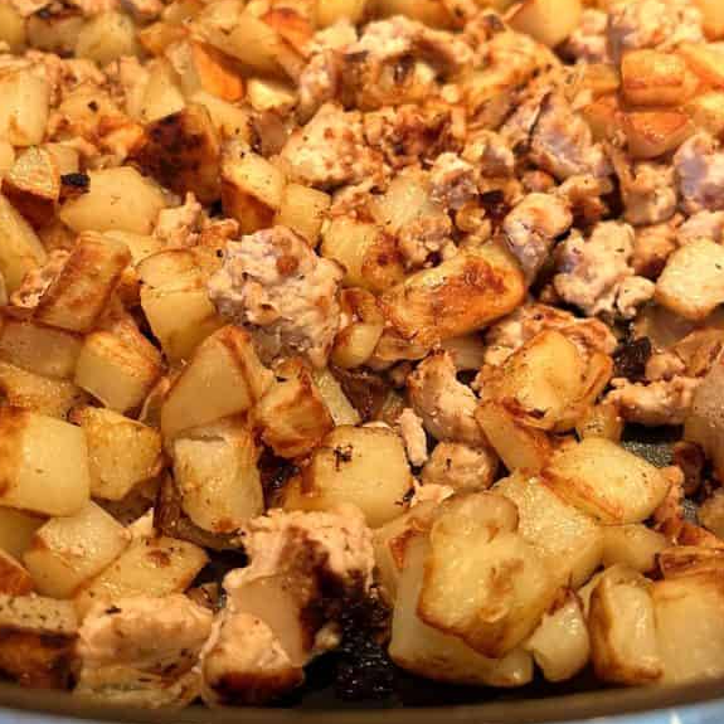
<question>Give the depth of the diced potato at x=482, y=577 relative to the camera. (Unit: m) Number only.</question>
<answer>0.231</answer>
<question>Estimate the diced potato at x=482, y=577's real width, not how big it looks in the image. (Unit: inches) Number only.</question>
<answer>0.7</answer>
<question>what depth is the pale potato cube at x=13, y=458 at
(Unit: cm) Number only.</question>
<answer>24.4</answer>
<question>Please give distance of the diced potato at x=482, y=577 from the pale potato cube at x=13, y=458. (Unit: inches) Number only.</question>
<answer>2.7</answer>
